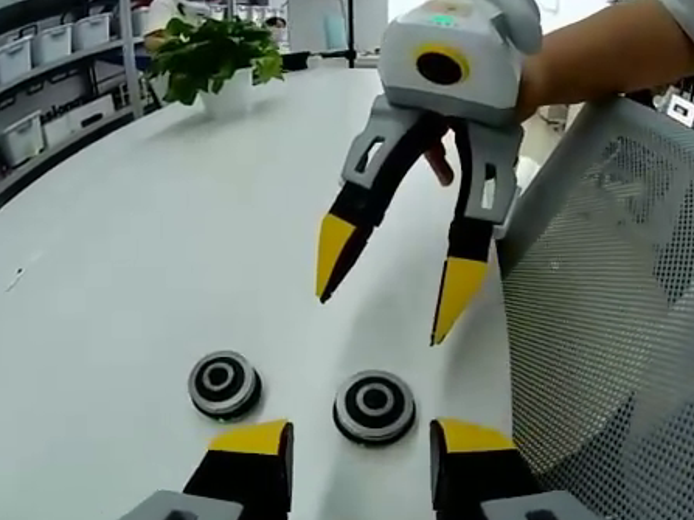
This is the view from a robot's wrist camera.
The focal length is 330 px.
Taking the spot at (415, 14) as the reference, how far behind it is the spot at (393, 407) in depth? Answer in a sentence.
Subtracting the depth of the spot at (415, 14) from that of the spot at (393, 407) gives 1.5 inches.
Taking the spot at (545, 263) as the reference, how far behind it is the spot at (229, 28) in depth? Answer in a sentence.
Subtracting the depth of the spot at (545, 263) from that of the spot at (229, 28) gives 14.9 inches.
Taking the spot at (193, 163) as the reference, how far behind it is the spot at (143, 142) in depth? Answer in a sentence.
Subtracting the depth of the spot at (193, 163) from that of the spot at (143, 142) gives 7.5 inches.
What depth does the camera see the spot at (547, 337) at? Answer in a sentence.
In this image, the depth of the spot at (547, 337) is roughly 8.1 inches.
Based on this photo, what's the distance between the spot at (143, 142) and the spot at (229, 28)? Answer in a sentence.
A straight line from the spot at (143, 142) to the spot at (229, 28) would be 13.9 inches long.
